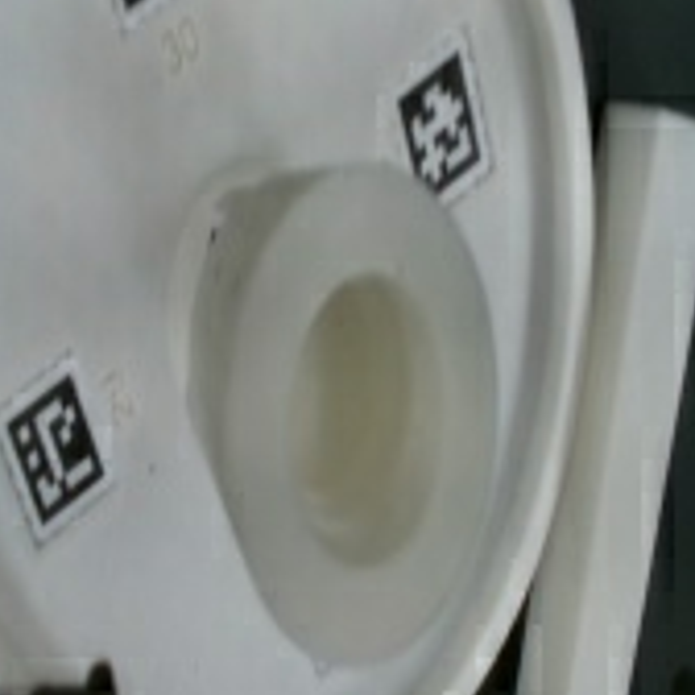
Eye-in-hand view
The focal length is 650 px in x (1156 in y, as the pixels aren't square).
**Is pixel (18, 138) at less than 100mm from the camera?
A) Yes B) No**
B) No

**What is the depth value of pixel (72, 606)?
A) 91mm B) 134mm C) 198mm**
C) 198mm

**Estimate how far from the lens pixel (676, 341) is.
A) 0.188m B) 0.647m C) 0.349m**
A) 0.188m

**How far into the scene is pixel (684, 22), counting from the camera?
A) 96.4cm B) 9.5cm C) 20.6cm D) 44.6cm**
C) 20.6cm

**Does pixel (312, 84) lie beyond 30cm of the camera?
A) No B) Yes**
A) No

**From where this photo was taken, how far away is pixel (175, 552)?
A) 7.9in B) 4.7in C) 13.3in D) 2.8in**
A) 7.9in

